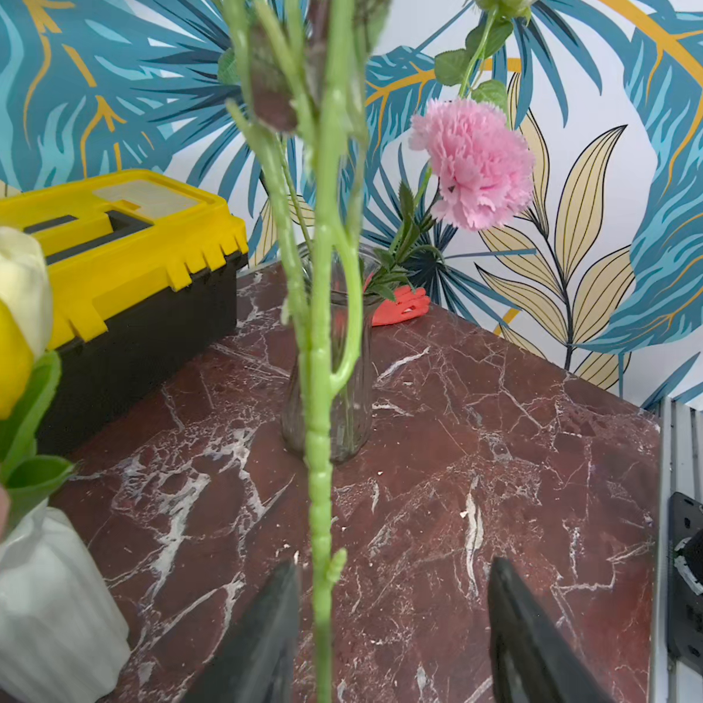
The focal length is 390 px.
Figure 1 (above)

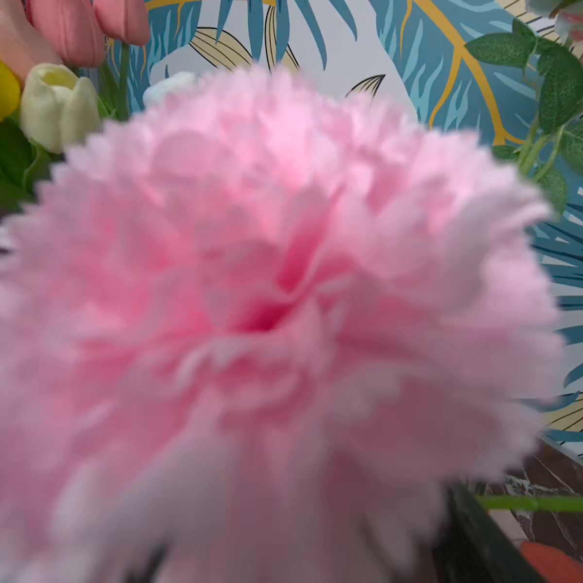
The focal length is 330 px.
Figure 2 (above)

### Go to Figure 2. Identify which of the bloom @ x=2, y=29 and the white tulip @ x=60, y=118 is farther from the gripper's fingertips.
the bloom

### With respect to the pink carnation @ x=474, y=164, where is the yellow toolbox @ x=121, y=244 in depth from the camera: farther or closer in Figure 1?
farther

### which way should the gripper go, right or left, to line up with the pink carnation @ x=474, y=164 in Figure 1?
right

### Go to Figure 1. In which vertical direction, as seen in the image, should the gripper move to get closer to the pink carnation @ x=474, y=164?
up

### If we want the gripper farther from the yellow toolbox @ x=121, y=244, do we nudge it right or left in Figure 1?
right

